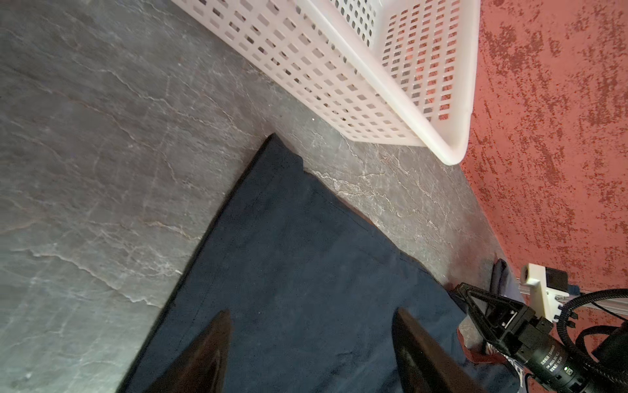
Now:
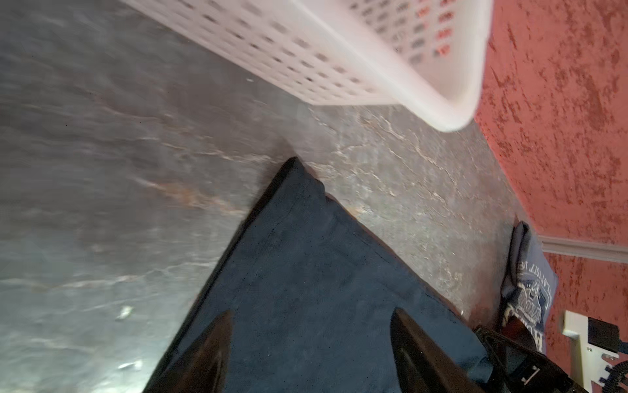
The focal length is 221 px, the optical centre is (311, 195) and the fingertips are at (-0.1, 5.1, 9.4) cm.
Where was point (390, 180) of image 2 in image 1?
[397, 205]
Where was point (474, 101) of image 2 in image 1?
[464, 150]
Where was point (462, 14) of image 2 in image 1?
[456, 93]
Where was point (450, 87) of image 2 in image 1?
[449, 139]
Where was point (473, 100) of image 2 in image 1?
[463, 149]
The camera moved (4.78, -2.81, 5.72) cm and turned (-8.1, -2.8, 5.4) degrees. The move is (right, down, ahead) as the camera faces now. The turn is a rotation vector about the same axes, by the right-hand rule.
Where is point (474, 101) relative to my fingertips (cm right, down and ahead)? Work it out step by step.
Match in image 1: (464, 150)
Lens distortion: small
With the camera's turn undone = (464, 150) rotated by (8.1, 2.8, -5.4) degrees = (481, 98)
Parallax in x = 481 - 474 = 7 px, too small to triangulate
Depth ~ 11.5 cm
Right of the camera ~ 8.5 cm
Down from the camera ~ -4.6 cm
From the fingertips = (right, down, depth) - fingertips = (8.5, -4.6, 11.5) - (-0.1, 5.1, 9.4) = (8.6, -9.7, 2.1) cm
If I closed now, would that point be between the fingertips? no
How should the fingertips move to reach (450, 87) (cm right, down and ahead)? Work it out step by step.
Match in image 1: (449, 139)
Lens distortion: small, but non-square pixels can throw off triangulation
Depth ~ 11.7 cm
Right of the camera ~ 7.4 cm
Down from the camera ~ -5.3 cm
From the fingertips = (right, down, depth) - fingertips = (7.4, -5.3, 11.7) - (-0.1, 5.1, 9.4) = (7.5, -10.4, 2.3) cm
If I closed now, would that point be between the fingertips? no
